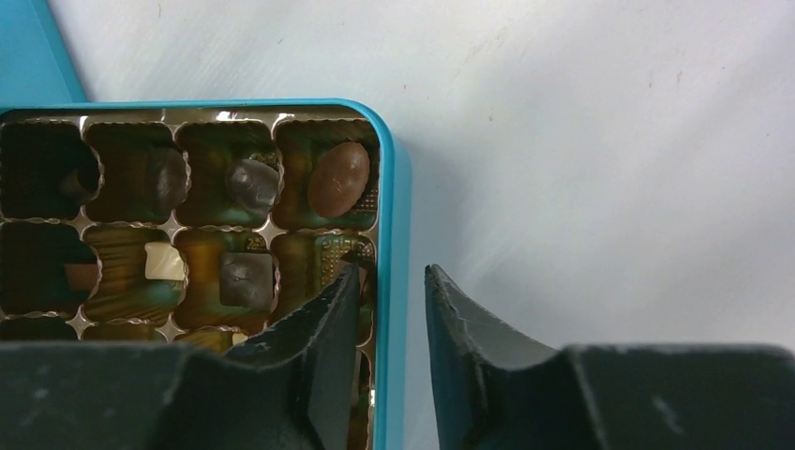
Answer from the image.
- Left or right: where is the lid relative to the jaws?
- Left
- would 30 centimetres of forward travel leave the gripper short of the lid
Write 1 for yes and 0 for no.
- 0
